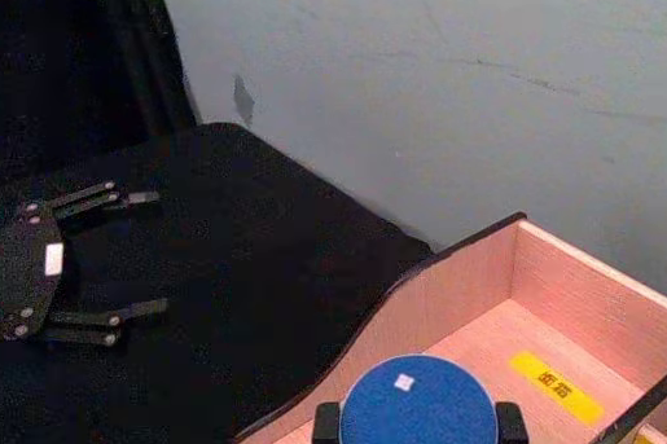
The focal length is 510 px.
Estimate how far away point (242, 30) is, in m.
0.607
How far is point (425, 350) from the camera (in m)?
0.273
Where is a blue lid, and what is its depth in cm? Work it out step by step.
Position in the image: (420, 430)
Edge pixels: (339, 429), (496, 429)
Size in the image = 496 − 339 = 157 px
Physical size ≈ 4.6 cm
Distance = focal length × physical size / size in the image = 510 × 4.6 / 157 = 14.9 cm
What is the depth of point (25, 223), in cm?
28.3
